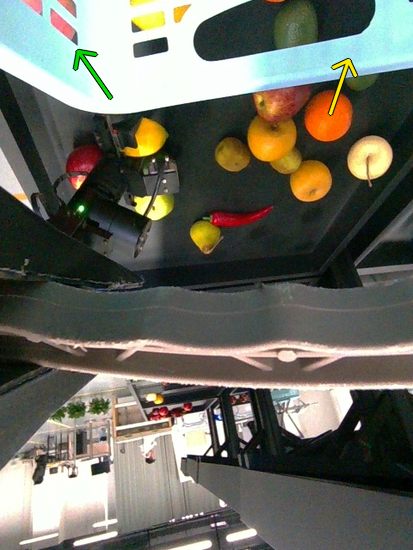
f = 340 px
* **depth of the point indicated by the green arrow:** 22 centimeters
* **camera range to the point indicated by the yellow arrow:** 21 centimeters
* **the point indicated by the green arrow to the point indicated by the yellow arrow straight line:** 17 centimeters
